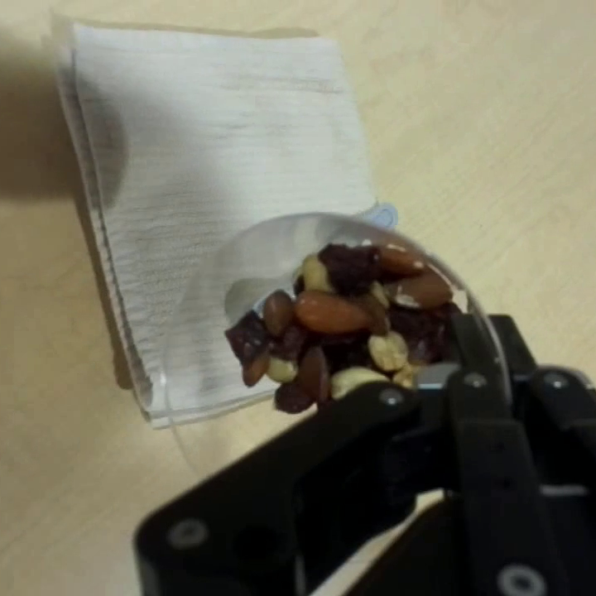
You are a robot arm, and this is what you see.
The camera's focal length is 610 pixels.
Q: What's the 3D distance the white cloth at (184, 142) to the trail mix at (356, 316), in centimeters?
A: 23.5 cm
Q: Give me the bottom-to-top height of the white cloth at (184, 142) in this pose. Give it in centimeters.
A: 1.8 cm
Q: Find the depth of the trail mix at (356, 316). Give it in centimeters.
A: 17.4 cm
